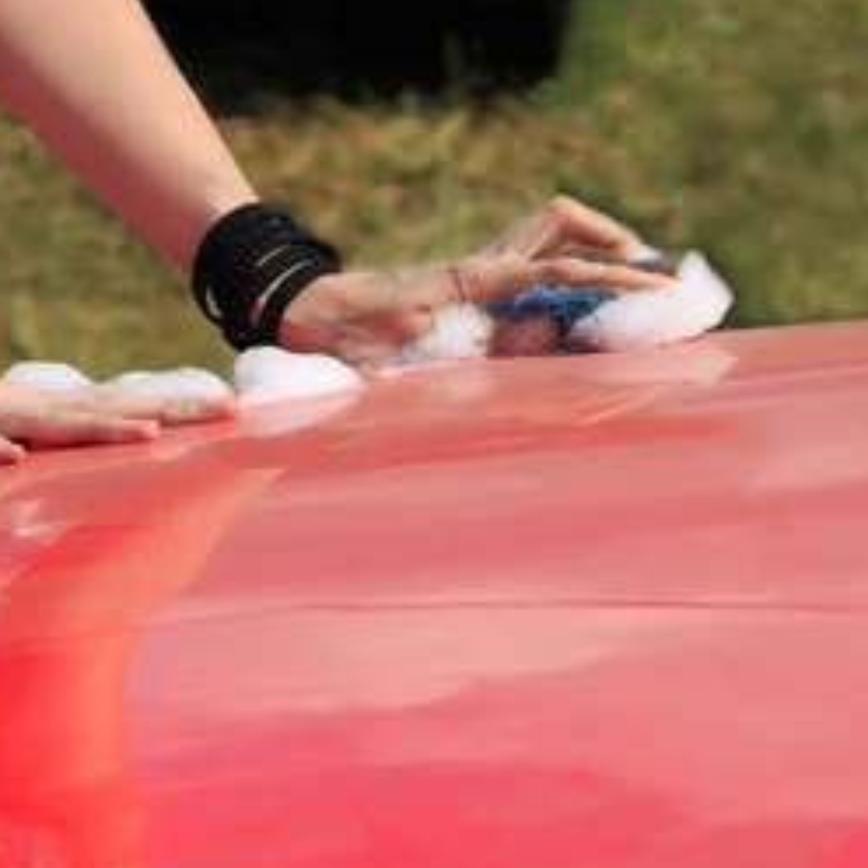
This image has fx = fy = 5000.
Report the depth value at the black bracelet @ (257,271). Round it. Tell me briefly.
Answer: From the lens, the black bracelet @ (257,271) is about 194 cm away.
